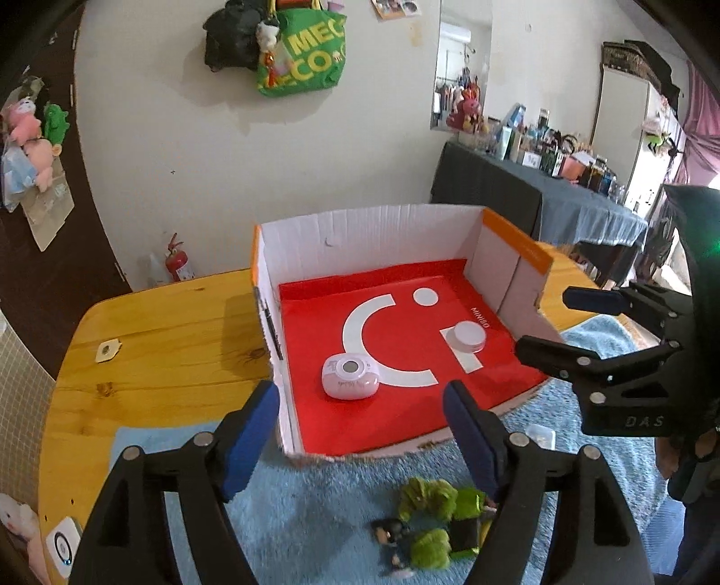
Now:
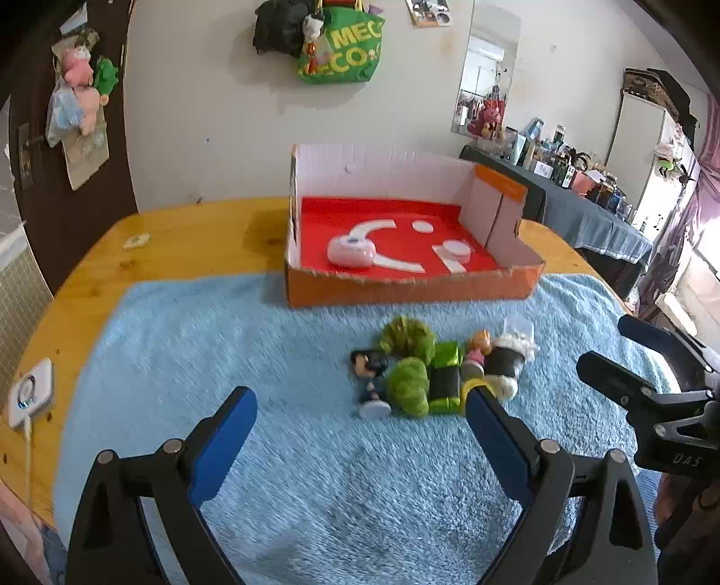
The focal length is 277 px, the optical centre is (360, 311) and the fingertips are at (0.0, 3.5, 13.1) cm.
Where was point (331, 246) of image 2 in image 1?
[326, 376]
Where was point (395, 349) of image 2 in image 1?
[416, 511]
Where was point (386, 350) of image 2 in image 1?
[406, 519]
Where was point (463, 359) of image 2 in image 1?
[483, 506]
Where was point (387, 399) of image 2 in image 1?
[412, 567]
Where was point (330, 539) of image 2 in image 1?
out of view
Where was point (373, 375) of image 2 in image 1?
[396, 544]
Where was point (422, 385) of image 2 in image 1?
[444, 552]
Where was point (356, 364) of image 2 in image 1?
[378, 535]
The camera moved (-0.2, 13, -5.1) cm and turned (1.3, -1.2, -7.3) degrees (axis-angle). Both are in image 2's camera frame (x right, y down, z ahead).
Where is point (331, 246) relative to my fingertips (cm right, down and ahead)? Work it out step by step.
Match in image 1: (326, 376)
Lens distortion: small
Without the rotation = (326, 376) rotated by (-1.3, 1.2, 7.3) degrees = (323, 378)
Parallax in y = 378 − 246 = 132 px
Pixels from centre = 378 − 311 = 67 px
Depth = (focal length × move down − pixels from centre × move ahead) ÷ parallax = (277 × 13 − 67 × (-5.1)) ÷ 132 = (3601 − (-341.7)) ÷ 132 = 3942.7 ÷ 132 = 29.9 cm
Right of the camera ≈ -3.2 cm
Down from the camera ≈ -7.2 cm
From the fingertips = (right, down, depth) − fingertips = (-3.2, -7.2, 29.9) − (0.0, 3.5, 13.1) = (-3.2, -10.7, 16.8) cm
If I closed now, would that point be between the fingertips? no
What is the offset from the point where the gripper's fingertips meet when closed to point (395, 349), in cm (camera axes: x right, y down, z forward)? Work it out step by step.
Match in image 1: (416, 511)
Lens distortion: too large to triangulate
Estimated depth ≈ 21.1 cm
Right of the camera = (x − centre x) × depth ÷ focal length = (395 − 360) × 21.1 ÷ 277 = 2.7 cm
Down from the camera = (y − centre y) × depth ÷ focal length = (349 − 311) × 21.1 ÷ 277 = 2.9 cm
From the fingertips = (right, down, depth) − fingertips = (2.7, 2.9, 21.1) − (0.0, 3.5, 13.1) = (2.7, -0.6, 8.0) cm
If I closed now, would that point be between the fingertips? no
